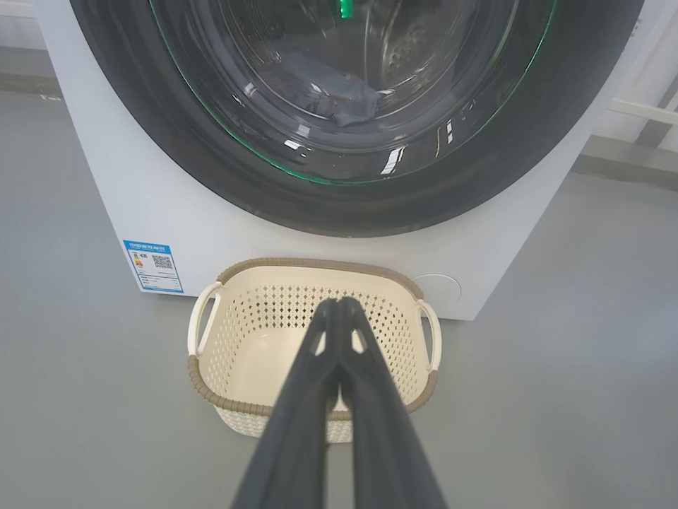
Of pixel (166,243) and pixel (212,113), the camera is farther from pixel (166,243).
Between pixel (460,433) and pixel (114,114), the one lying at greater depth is pixel (460,433).
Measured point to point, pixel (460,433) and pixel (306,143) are 437 millimeters apart.
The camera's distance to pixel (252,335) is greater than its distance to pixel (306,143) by 169 millimeters.
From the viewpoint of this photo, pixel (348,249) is 498 millimeters away.
